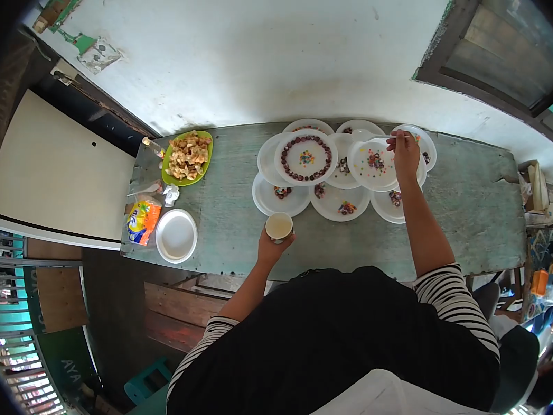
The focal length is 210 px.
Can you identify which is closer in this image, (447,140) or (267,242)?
(267,242)

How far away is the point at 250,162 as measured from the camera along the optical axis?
0.791m

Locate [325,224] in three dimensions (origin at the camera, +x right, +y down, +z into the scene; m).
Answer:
(0.163, 0.056, 0.692)

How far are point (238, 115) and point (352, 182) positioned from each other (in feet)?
1.666

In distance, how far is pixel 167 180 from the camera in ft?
2.670

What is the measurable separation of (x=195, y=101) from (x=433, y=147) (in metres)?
0.941

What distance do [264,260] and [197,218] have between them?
364 millimetres

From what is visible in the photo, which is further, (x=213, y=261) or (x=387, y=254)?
(x=213, y=261)

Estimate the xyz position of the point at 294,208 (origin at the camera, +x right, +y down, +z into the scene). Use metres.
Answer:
(0.061, 0.003, 0.707)

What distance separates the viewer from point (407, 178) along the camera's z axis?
0.386m

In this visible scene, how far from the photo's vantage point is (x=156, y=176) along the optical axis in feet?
2.952

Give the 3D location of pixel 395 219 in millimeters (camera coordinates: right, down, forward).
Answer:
(410, 40, 650)

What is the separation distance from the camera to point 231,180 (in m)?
0.791

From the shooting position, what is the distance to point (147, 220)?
773 mm

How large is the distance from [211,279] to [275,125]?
121.2cm

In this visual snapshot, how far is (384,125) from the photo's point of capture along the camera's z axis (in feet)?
2.420

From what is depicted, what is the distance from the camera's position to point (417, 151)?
0.384m

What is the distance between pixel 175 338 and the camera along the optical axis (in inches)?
35.16

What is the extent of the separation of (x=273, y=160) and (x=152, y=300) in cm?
103.1

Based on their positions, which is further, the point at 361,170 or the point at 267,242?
the point at 361,170

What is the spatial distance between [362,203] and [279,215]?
30.4 centimetres
